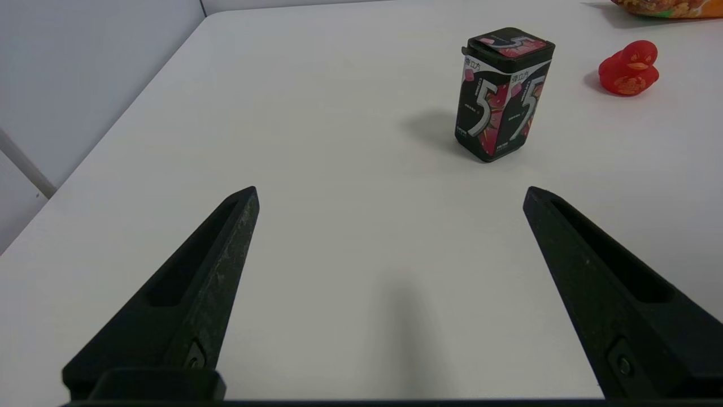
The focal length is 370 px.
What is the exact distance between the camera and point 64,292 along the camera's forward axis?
8.31 inches

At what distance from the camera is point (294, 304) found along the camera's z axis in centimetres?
19.7

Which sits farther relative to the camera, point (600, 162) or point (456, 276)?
point (600, 162)

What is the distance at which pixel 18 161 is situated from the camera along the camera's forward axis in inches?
10.16

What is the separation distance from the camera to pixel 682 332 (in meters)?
0.068

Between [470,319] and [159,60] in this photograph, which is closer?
[470,319]

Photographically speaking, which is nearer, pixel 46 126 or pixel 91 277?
pixel 91 277

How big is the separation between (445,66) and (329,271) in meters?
0.273

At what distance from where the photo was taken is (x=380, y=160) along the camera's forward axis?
0.914ft

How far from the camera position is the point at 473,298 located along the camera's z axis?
193 millimetres

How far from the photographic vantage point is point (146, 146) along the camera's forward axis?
1.030 ft

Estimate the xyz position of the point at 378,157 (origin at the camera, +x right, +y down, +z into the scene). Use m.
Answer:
(0.013, -0.037, 0.281)

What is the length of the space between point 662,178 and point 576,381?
0.559ft

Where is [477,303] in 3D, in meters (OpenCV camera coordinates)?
(0.061, 0.051, 0.191)

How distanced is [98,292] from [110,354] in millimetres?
184

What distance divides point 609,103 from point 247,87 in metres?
0.344

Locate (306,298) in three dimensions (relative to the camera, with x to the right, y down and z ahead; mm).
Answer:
(-30, 51, 199)

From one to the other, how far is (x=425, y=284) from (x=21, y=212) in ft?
0.939

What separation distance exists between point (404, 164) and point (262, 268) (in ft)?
0.418

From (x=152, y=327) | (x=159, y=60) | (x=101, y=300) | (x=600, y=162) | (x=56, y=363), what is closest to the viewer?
(x=152, y=327)

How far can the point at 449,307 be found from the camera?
190mm

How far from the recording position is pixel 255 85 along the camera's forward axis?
0.379m

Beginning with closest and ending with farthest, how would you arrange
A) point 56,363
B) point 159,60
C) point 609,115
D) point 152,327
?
point 152,327 < point 56,363 < point 609,115 < point 159,60
